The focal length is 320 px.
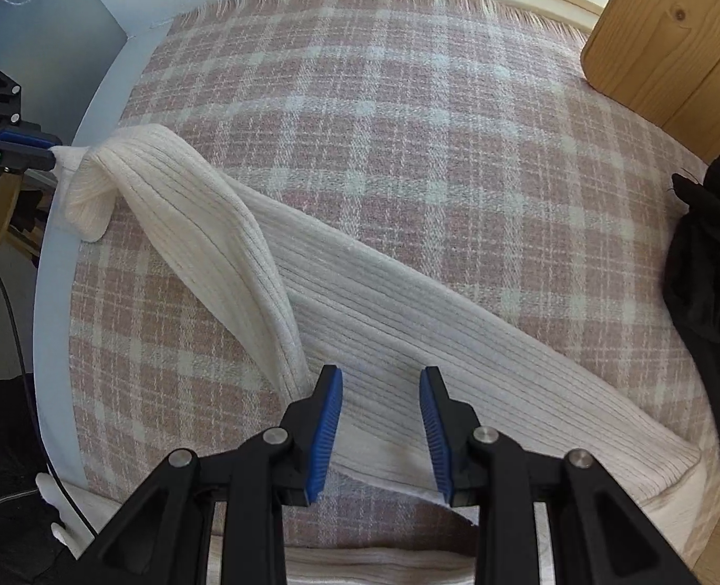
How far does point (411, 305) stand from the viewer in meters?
0.129

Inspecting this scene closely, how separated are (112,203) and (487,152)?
0.214 meters

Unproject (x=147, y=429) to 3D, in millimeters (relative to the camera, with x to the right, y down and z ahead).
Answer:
(-113, 72, 132)

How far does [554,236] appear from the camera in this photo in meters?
0.127

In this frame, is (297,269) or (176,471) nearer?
(176,471)

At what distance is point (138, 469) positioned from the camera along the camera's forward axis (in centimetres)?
13.0

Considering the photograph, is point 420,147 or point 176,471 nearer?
point 176,471

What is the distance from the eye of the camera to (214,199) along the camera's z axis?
0.124 meters

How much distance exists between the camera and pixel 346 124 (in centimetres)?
14.0

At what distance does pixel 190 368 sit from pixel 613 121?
0.895 feet

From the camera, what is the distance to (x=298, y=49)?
0.150m

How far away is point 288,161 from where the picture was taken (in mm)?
141

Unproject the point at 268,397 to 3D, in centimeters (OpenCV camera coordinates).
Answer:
(-3.9, 4.5, 12.9)

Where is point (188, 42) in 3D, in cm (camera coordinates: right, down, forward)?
(-13.4, -18.8, 16.4)

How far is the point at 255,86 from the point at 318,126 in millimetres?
54

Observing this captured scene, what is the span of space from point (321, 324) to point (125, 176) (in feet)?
0.403

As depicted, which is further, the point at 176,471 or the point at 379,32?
the point at 379,32

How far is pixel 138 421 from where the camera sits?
0.435ft

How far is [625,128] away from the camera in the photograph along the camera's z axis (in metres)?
0.130

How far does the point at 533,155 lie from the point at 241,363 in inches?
6.62

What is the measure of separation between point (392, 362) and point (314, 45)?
0.593ft
